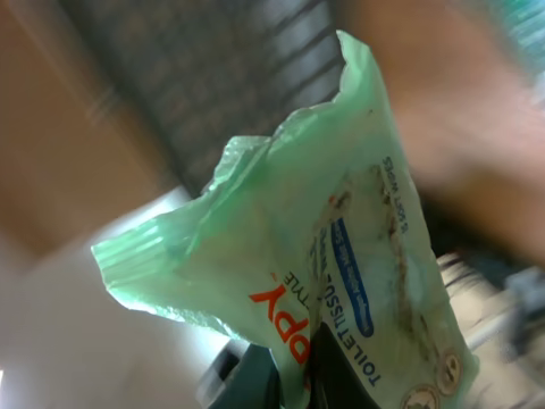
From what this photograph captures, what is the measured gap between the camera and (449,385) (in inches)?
4.31

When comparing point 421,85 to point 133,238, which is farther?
point 421,85

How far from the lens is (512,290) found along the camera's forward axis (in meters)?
0.35

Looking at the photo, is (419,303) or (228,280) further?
(419,303)

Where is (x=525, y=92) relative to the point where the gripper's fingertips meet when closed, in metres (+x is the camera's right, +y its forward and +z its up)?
(0.176, 0.157, 0.115)

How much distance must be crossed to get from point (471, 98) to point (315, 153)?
28.4cm

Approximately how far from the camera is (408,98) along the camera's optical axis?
1.286ft

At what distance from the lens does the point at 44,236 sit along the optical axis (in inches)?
33.61

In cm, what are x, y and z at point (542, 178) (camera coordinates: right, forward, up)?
(21.5, 27.7, 2.0)

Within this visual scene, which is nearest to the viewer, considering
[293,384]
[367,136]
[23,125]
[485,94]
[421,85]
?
[293,384]

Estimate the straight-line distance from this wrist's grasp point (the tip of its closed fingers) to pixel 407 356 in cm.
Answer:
3.4

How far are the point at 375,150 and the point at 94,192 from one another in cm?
87.0

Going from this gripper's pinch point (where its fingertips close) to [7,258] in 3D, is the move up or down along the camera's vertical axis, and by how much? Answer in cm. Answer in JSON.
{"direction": "down", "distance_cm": 8.3}

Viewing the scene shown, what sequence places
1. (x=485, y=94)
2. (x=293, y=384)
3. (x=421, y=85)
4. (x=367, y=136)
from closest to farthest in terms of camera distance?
(x=293, y=384)
(x=367, y=136)
(x=485, y=94)
(x=421, y=85)

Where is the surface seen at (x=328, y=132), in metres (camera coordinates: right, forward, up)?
(0.014, 0.087, 0.017)

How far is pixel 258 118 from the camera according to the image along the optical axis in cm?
43.1

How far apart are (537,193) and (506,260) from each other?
0.09 m

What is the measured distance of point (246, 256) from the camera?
0.07 metres

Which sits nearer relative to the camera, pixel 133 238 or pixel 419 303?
pixel 133 238

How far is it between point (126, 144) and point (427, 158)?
2.139ft

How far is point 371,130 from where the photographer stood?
0.09m

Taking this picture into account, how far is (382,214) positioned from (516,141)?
0.26 m

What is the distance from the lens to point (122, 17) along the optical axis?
32.6 cm

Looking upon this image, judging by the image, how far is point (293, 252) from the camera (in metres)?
0.08

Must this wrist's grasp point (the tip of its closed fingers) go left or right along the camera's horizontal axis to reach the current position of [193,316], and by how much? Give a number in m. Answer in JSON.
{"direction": "left", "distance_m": 0.022}

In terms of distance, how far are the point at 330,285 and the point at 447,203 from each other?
39.4 centimetres

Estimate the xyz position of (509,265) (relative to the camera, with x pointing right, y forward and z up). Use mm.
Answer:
(234, 347, -60)
